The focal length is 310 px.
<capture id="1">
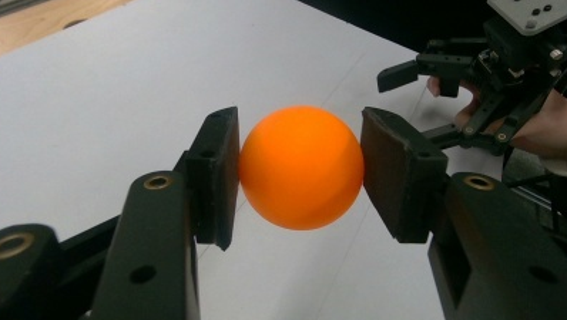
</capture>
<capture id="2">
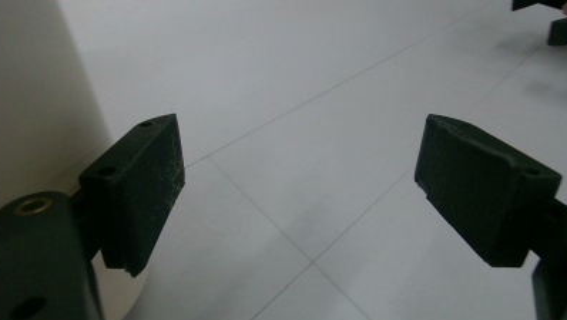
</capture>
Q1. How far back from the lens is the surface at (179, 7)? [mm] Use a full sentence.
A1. Relative to the camera, the surface at (179, 7) sits at a depth of 336mm.

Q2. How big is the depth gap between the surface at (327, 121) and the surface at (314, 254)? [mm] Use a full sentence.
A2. From the viewpoint, the surface at (327, 121) is farther than the surface at (314, 254) by approximately 73mm.

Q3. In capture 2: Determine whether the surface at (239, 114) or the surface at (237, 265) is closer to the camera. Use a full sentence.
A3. Between the surface at (237, 265) and the surface at (239, 114), the nearer to the camera turns out to be the surface at (237, 265).

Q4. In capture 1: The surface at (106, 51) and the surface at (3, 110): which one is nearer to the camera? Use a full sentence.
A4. Between the surface at (106, 51) and the surface at (3, 110), the lens is nearest to the surface at (3, 110).

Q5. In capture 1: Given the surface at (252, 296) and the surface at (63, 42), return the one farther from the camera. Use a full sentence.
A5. From the camera's viewpoint, the farther of the surface at (252, 296) and the surface at (63, 42) is the surface at (63, 42).

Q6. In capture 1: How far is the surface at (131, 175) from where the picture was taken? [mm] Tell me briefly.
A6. From the lens, the surface at (131, 175) is about 255mm away.

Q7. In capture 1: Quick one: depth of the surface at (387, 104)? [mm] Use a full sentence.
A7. The range from the camera to the surface at (387, 104) is 371mm.

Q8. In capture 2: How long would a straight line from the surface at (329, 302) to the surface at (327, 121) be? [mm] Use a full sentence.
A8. In the real scene, the surface at (329, 302) and the surface at (327, 121) are separated by 131mm, point to point.

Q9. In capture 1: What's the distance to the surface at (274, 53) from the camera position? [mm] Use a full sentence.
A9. Along the camera's viewing axis, the surface at (274, 53) is 397mm out.

